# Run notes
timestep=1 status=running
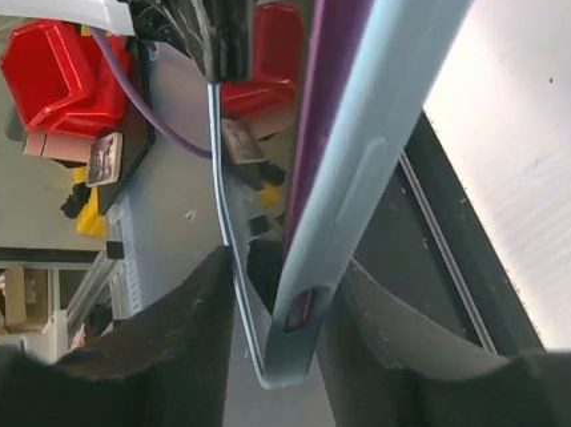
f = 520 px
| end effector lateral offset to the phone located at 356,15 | Right 0.4 inches |
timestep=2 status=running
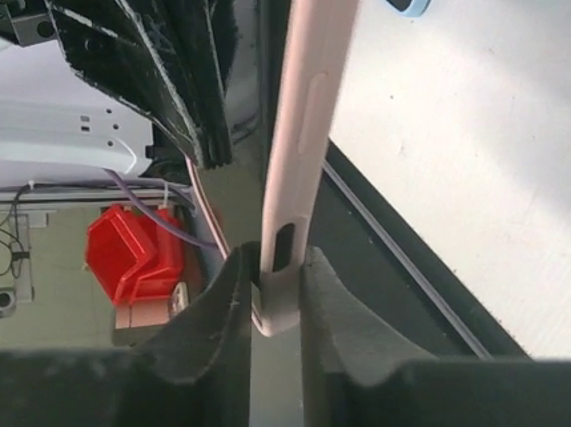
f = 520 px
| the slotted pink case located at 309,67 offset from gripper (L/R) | Right 0.2 inches |
